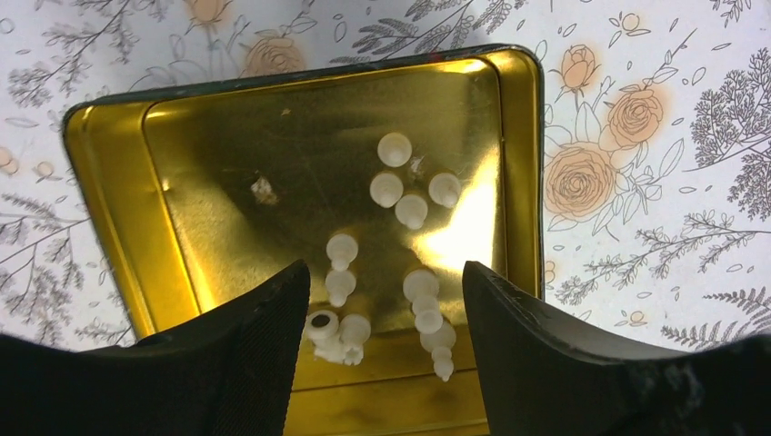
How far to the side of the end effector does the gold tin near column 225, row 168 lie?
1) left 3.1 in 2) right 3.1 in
1)
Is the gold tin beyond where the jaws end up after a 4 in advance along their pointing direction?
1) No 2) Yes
1)
